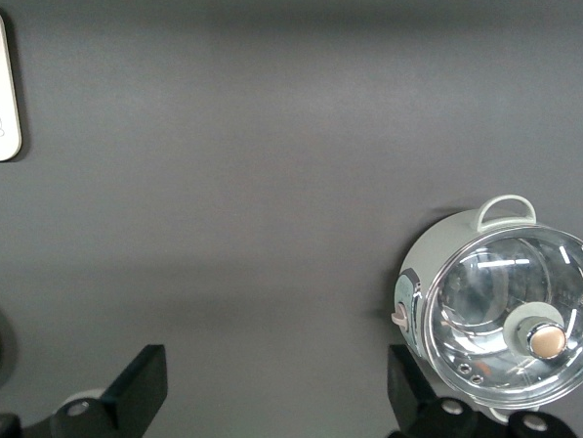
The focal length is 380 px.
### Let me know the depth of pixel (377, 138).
553 mm.

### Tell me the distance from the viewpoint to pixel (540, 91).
536 mm.

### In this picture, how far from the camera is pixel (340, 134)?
553 mm.

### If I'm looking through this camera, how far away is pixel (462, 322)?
568 mm.

